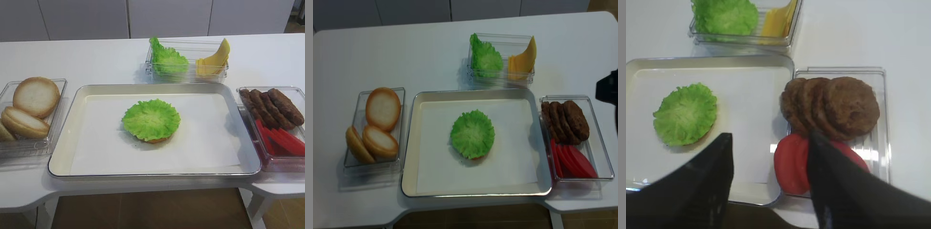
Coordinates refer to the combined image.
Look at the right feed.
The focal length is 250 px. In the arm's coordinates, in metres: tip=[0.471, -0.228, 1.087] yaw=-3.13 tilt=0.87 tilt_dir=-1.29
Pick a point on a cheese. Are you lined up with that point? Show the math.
Cheese: at (776, 19)
Going straight down, the gripper lands at: (824, 196)
Error right in the image ≈ -0.055 m
Error up in the image ≈ 0.303 m
Image right, in the arm's axes = (cos(yaw), sin(yaw)) = (cos(-3.13), sin(-3.13)) = (-1.000, -0.012)
Image up, in the arm's axes = (-sin(yaw), cos(yaw)) = (0.012, -1.000)
Move = error right × image right + error up × image up = -0.055 × (-1.000, -0.012) + 0.303 × (0.012, -1.000) = (0.059, -0.302) m
Goal = tip + move = (0.471, -0.228) + (0.059, -0.302) = (0.530, -0.530) m
Length of the move = √(0.059² + (-0.302)²) = 0.308 m
Lined up (within 0.02 m)? 0.308 ≥ 0.02, so no
